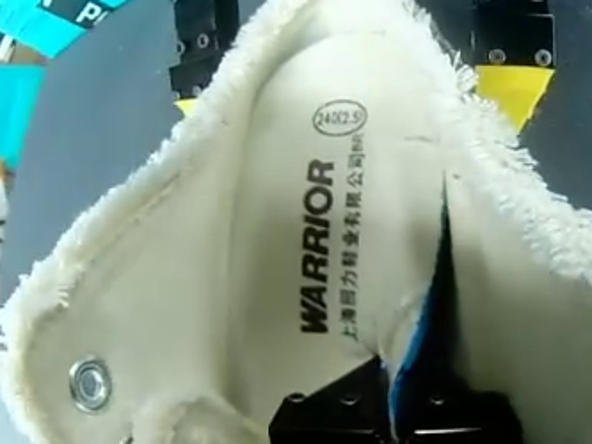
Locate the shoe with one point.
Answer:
(134,325)

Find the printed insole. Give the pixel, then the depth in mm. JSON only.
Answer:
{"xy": [329, 238], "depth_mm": 107}

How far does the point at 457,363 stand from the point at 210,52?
12.3 centimetres

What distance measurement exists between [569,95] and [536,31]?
0.150 ft

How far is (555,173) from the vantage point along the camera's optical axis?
0.318ft

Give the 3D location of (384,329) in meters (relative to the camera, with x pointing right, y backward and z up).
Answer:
(0.023, -0.097, -0.029)

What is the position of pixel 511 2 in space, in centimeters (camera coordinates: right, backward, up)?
(4.8, -6.9, 5.5)

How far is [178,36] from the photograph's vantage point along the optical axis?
0.123 metres

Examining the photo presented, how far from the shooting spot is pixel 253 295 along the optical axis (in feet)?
0.364

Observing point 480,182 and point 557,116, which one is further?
point 557,116

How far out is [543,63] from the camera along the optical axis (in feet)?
0.229

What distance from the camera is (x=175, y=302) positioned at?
0.288 feet

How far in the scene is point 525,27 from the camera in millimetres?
69

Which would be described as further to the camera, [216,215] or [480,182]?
[216,215]

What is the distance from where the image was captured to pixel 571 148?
9.5cm

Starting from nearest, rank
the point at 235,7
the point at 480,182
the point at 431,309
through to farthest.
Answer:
the point at 480,182
the point at 431,309
the point at 235,7

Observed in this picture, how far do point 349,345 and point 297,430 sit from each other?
0.111 ft

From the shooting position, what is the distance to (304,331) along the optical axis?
106 mm

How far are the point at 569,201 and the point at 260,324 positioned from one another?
103mm
